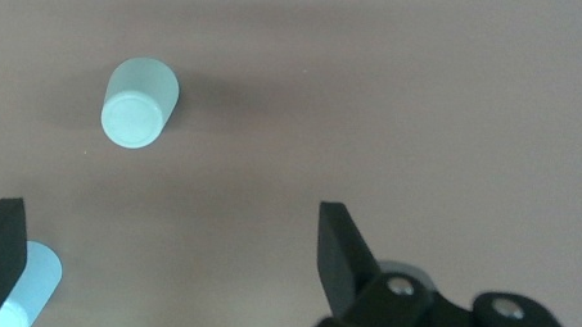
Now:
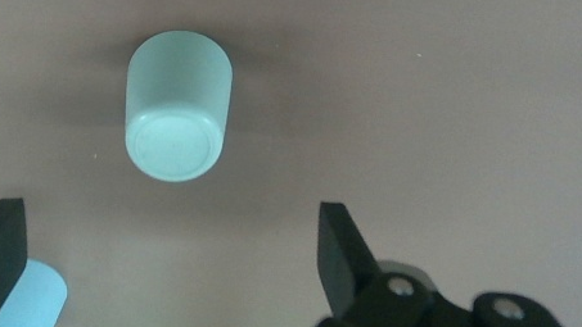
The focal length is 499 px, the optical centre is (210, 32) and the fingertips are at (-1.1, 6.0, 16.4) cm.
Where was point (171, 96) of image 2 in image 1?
[129, 89]
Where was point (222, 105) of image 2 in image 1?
[170, 98]
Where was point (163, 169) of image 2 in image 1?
[125, 138]
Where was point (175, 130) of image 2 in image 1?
[131, 109]
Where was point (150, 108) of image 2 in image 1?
[115, 96]
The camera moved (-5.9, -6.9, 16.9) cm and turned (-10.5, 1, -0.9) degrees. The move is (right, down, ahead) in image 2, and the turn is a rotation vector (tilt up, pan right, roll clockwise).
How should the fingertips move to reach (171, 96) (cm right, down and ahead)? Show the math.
Match in image 1: (129, 89)
Lens distortion: small
Corrected for the turn = (129, 89) rotated by (10.5, -1, 0.9) degrees = (120, -4)
Shift in y = -4 - 96 = -100 px
Pixels from centre = -4 - 32 = -36 px
Depth = (focal length * move down - pixels from centre * move ahead) / shift = (499 * (-6.9) - (-36) * 16.9) / (-100) = (-3443.1 - (-608.4)) / (-100) = -2834.7 / (-100) = 28.3 cm
Right of the camera = (x - centre x) * depth / focal length = (171 - 210) * 28.3 / 499 = -2.2 cm
Down from the camera = (y - centre y) * depth / focal length = (96 - 32) * 28.3 / 499 = 3.6 cm
From the fingertips = (right, down, depth) - fingertips = (-2.2, 3.6, 28.3) - (-1.1, 6.0, 16.4) = (-1.1, -2.4, 11.9) cm
If I closed now, would that point be between the fingertips? no
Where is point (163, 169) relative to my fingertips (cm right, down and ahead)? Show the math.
Match in image 1: (125, 138)
Lens distortion: small
Corrected for the turn = (125, 138) rotated by (10.5, -1, 0.9) degrees = (117, 44)
Shift in y = 44 - 169 = -125 px
Pixels from centre = 44 - 32 = 12 px
Depth = (focal length * move down - pixels from centre * move ahead) / shift = (499 * (-6.9) - 12 * 16.9) / (-125) = (-3443.1 - 202.8) / (-125) = -3645.9 / (-125) = 29.2 cm
Right of the camera = (x - centre x) * depth / focal length = (163 - 210) * 29.2 / 499 = -2.8 cm
Down from the camera = (y - centre y) * depth / focal length = (169 - 32) * 29.2 / 499 = 8.0 cm
From the fingertips = (right, down, depth) - fingertips = (-2.8, 8.0, 29.2) - (-1.1, 6.0, 16.4) = (-1.7, 2.0, 12.8) cm
If I closed now, would that point be between the fingertips? no
